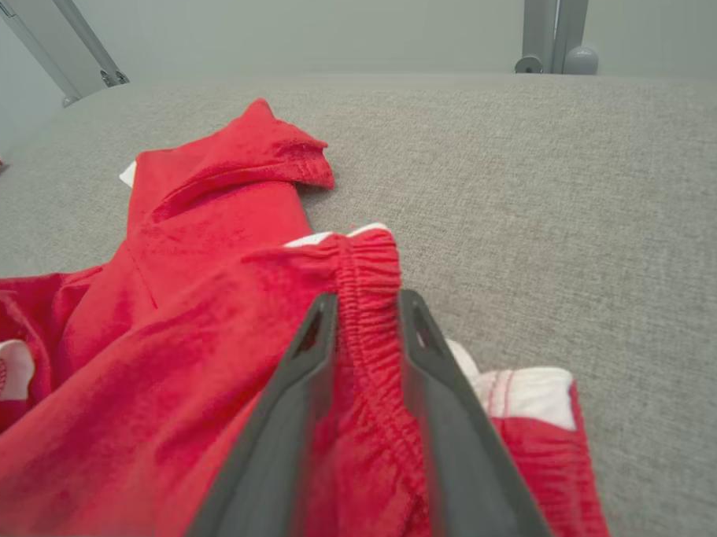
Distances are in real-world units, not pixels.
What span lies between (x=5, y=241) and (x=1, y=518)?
24.3cm

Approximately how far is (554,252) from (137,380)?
15.4 cm

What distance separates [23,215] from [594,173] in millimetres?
389

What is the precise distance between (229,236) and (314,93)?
0.192 metres

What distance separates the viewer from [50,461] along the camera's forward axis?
112 millimetres

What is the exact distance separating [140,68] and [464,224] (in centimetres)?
103.9

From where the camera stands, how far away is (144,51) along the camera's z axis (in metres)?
0.853

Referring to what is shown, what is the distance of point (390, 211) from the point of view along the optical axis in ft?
0.621

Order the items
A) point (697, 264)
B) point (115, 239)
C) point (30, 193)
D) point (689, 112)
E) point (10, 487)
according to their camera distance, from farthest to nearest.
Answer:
point (30, 193) > point (115, 239) > point (689, 112) > point (697, 264) > point (10, 487)

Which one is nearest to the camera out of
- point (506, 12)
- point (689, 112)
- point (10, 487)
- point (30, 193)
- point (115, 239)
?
point (10, 487)

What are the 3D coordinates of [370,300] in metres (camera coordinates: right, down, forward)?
(0.003, 0.009, 0.110)

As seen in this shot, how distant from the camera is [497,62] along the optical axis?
53.1cm

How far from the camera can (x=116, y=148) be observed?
1.061 ft

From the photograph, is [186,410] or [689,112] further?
[689,112]

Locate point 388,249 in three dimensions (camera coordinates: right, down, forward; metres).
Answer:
(0.009, -0.006, 0.117)

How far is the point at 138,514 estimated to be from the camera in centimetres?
11.1

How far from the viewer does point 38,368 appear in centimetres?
14.3

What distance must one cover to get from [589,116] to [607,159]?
0.043m

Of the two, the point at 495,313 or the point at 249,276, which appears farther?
the point at 495,313

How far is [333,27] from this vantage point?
602mm

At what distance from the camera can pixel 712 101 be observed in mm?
199

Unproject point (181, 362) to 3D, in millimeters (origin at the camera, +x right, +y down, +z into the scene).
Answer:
(-55, 29, 119)
